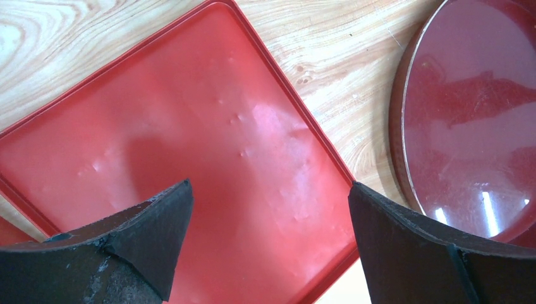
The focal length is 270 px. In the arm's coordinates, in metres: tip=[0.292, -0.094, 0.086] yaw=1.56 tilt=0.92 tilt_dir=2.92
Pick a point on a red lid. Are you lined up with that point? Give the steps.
Red lid: pixel (464, 101)
Where the gripper would land if it went straight down: (244, 175)
Gap right in the picture ≈ 0.240 m
Gap up in the picture ≈ 0.078 m
Picture right, in the arm's axes = (cos(yaw), sin(yaw)) = (cos(1.56), sin(1.56)) = (0.011, 1.000)
Picture up, in the arm's axes = (-sin(yaw), cos(yaw)) = (-1.000, 0.011)
Move = gap right · picture right + gap up · picture up = 0.240 · (0.011, 1.000) + 0.078 · (-1.000, 0.011) = (-0.075, 0.241) m
Goal = tip + move = (0.292, -0.094) + (-0.075, 0.241) = (0.217, 0.147) m
Distance to move = √((-0.075)² + 0.241²) = 0.252 m
Lined up (within 0.02 m)? 0.252 ≥ 0.02, so no
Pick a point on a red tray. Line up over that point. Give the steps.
Red tray: pixel (190, 111)
Where the gripper would land if it went straight down: (244, 175)
Gap right in the picture ≈ -0.043 m
Gap up in the picture ≈ 0.050 m
Picture right, in the arm's axes = (cos(yaw), sin(yaw)) = (cos(1.56), sin(1.56)) = (0.011, 1.000)
Picture up, in the arm's axes = (-sin(yaw), cos(yaw)) = (-1.000, 0.011)
Move = gap right · picture right + gap up · picture up = -0.043 · (0.011, 1.000) + 0.050 · (-1.000, 0.011) = (-0.050, -0.042) m
Goal = tip + move = (0.292, -0.094) + (-0.050, -0.042) = (0.242, -0.136) m
Distance to move = √((-0.050)² + (-0.042)²) = 0.065 m
Already lined up (within 0.02 m)? 0.065 ≥ 0.02, so no
